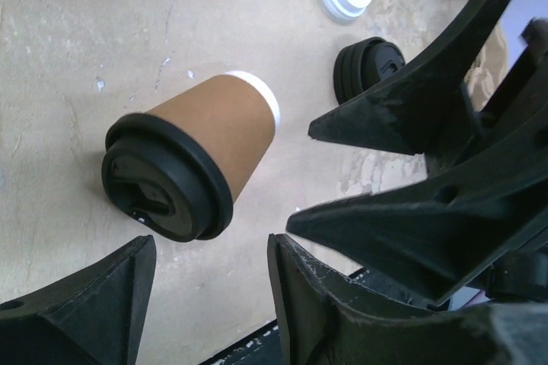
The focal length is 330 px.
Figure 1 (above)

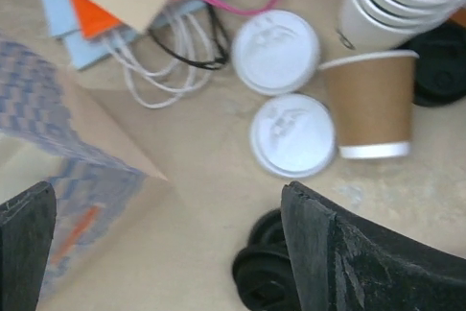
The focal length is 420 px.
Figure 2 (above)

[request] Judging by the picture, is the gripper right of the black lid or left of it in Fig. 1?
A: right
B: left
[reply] A: right
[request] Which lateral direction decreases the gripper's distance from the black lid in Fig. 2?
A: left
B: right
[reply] B: right
